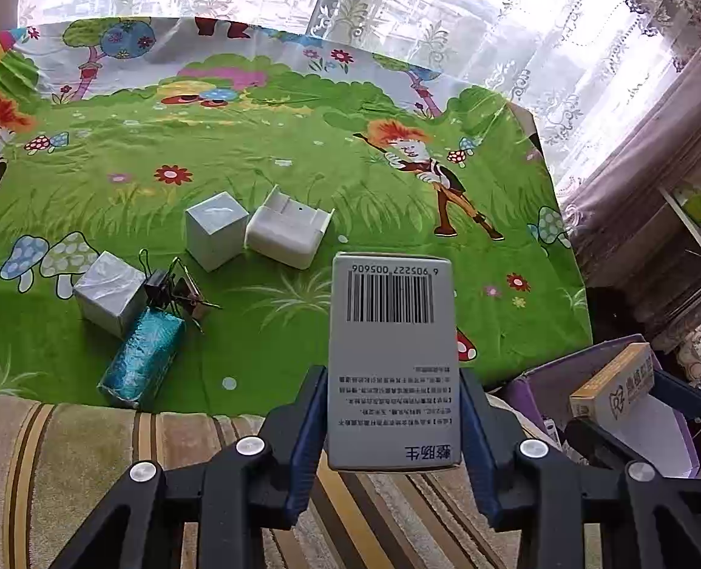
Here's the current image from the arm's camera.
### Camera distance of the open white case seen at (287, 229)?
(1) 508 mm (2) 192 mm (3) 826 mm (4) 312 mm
4

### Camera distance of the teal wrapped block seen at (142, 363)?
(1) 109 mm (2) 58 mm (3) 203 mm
3

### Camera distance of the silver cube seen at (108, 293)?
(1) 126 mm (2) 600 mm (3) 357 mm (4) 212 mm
4

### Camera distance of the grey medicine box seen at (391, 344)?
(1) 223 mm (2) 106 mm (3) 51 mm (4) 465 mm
2

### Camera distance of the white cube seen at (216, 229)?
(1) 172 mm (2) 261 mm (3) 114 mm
2

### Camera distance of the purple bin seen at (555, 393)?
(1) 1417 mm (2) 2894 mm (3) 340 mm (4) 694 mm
3

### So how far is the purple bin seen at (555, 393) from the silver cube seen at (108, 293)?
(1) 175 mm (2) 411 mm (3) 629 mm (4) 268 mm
2

